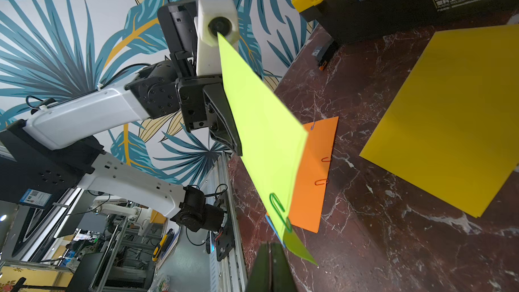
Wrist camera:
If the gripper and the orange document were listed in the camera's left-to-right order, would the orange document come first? no
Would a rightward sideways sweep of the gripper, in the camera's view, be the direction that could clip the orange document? yes
